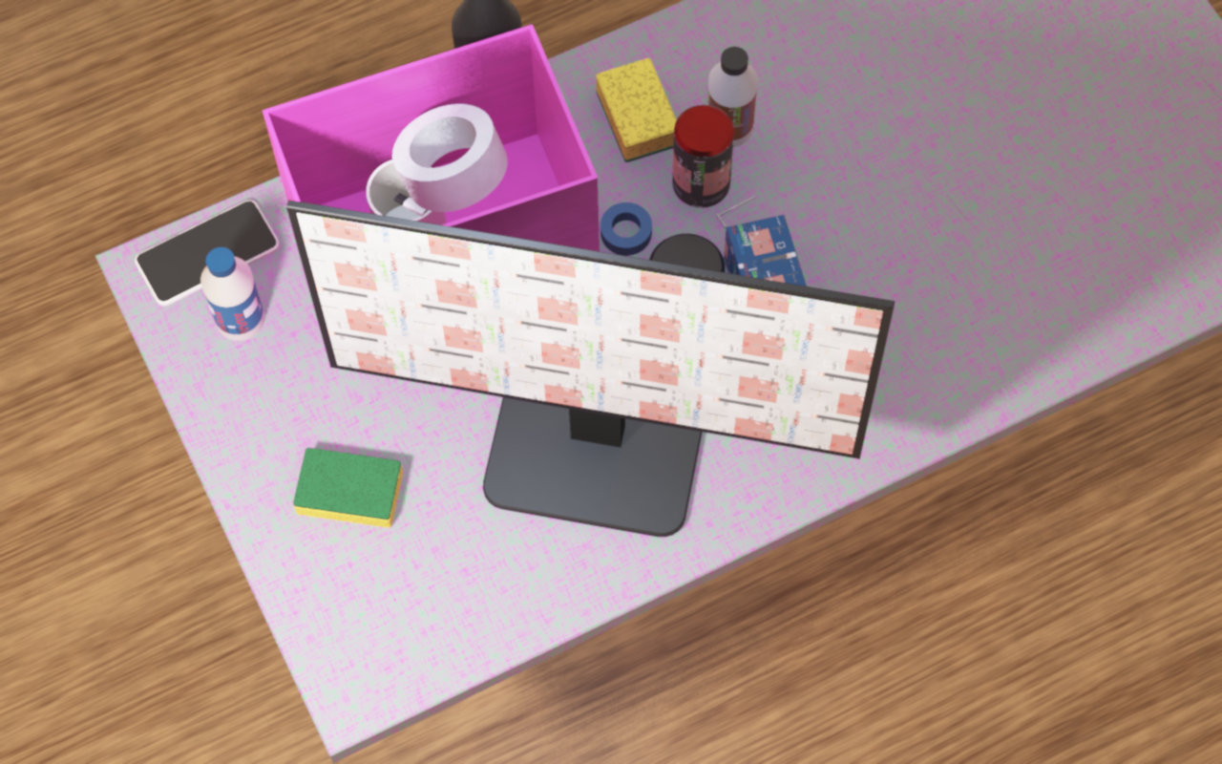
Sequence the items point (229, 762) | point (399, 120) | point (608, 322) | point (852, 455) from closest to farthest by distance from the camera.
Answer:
1. point (608, 322)
2. point (852, 455)
3. point (399, 120)
4. point (229, 762)

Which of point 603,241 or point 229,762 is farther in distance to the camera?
point 229,762

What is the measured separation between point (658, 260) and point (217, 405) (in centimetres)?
50.8

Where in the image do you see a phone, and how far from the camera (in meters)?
[190,247], 2.632 meters

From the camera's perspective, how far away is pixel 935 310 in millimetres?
2600

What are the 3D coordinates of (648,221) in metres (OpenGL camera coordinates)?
(0.042, 0.180, -2.629)

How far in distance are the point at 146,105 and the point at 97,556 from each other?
748 mm

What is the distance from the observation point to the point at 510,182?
267.0 centimetres

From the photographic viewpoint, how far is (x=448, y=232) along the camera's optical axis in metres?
2.129

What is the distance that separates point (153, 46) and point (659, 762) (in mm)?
1402

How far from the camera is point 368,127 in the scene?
2554 millimetres

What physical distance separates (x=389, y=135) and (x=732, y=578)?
1.012 m

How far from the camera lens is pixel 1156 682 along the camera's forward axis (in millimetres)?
3255

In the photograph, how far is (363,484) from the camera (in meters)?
2.487

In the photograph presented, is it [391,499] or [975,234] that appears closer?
[391,499]

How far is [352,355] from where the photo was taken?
2.415 metres

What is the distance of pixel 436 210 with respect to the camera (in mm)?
2503

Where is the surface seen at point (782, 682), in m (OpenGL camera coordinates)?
(0.238, -0.417, -3.259)
